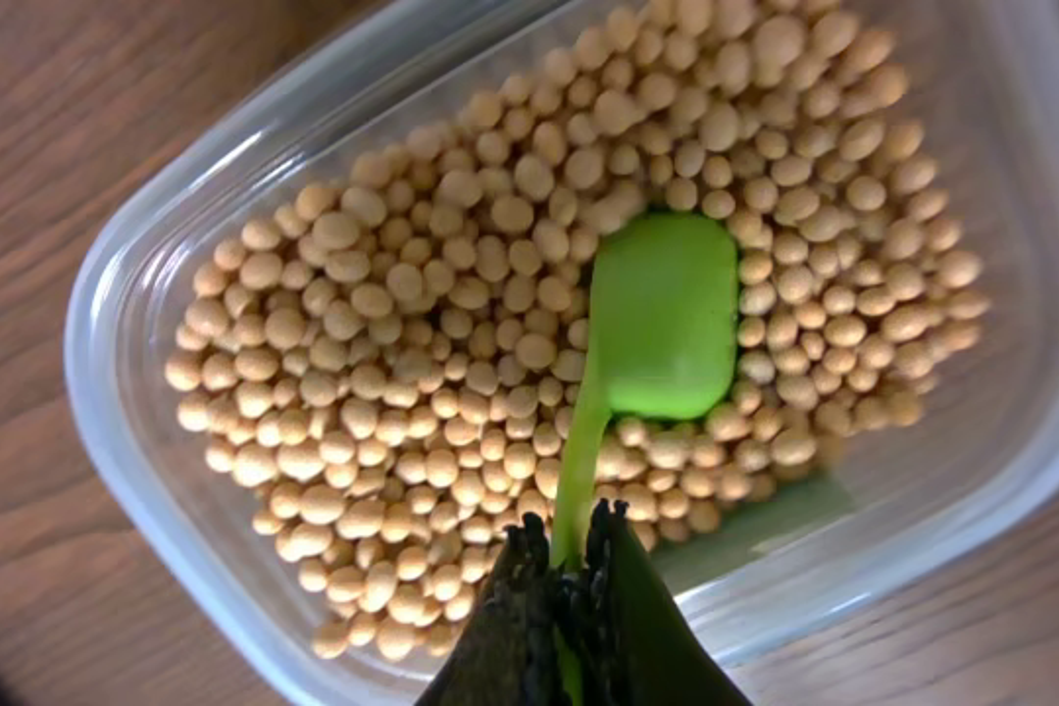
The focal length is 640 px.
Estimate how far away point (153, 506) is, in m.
0.107
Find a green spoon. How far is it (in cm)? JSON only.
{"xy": [661, 322], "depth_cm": 11.1}
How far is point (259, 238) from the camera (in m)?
0.107
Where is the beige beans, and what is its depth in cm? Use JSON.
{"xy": [420, 353], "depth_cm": 11.7}
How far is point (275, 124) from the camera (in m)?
0.097
